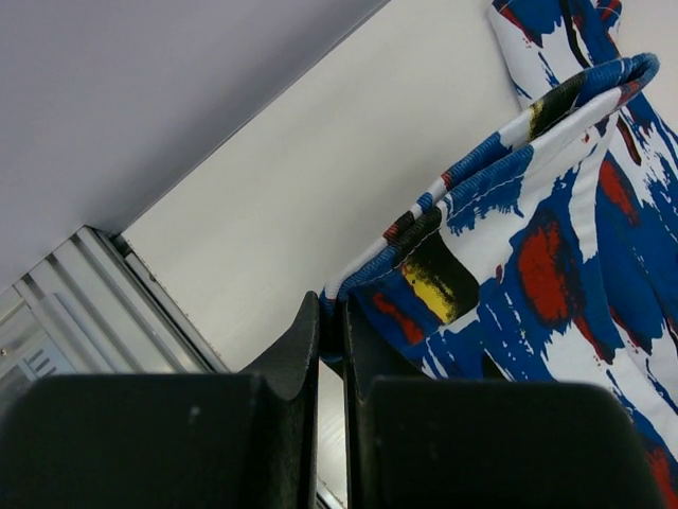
| point x=500, y=21 observed depth | 38.0 cm |
| closer one (point x=75, y=369, point x=430, y=209) | Point x=430, y=209 |
| point x=249, y=127 distance to camera | 40.2 cm |
